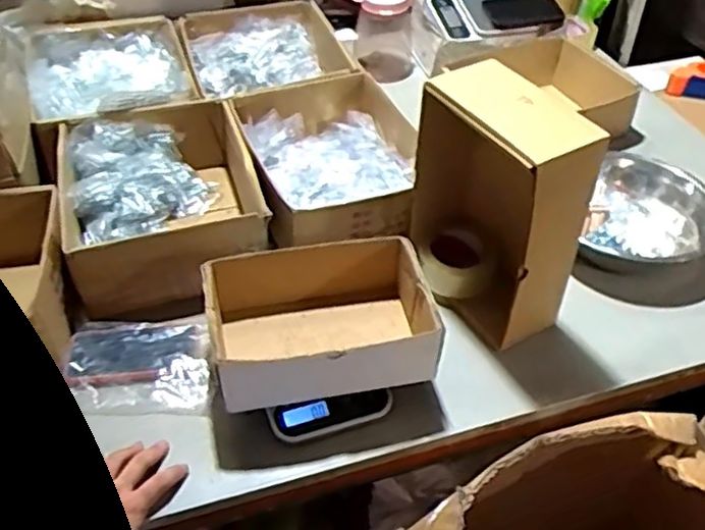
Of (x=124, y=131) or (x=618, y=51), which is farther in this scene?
(x=618, y=51)

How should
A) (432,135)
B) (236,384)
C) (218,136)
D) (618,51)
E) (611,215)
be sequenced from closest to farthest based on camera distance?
(236,384), (432,135), (611,215), (218,136), (618,51)

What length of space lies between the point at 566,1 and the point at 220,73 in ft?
2.65

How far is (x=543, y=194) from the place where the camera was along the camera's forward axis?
29.93 inches

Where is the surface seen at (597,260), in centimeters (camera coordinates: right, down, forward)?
(35.7, -0.7, 102.1)

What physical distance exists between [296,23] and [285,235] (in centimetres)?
71.1

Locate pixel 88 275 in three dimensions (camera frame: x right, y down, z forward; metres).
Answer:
(-0.350, 0.014, 0.929)

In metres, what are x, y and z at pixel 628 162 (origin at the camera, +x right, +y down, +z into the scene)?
(0.427, -0.159, 1.086)

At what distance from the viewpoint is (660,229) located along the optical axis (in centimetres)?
109.5

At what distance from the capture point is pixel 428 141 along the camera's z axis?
36.50 inches

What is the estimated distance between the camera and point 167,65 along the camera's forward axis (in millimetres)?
1412

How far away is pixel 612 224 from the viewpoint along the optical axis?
104.7cm

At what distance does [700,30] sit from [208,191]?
4.809 feet

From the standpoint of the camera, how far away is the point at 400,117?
1223 millimetres

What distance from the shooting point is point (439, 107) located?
89.1 centimetres

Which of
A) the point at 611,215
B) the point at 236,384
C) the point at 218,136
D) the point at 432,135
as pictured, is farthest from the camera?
the point at 218,136

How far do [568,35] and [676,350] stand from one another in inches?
30.18

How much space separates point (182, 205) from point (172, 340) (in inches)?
11.63

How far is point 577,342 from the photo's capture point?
37.00 inches

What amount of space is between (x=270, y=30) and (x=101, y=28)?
0.36m

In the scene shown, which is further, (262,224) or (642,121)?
(642,121)

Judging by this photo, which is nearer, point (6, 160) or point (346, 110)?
point (6, 160)

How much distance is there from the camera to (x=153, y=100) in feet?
3.86
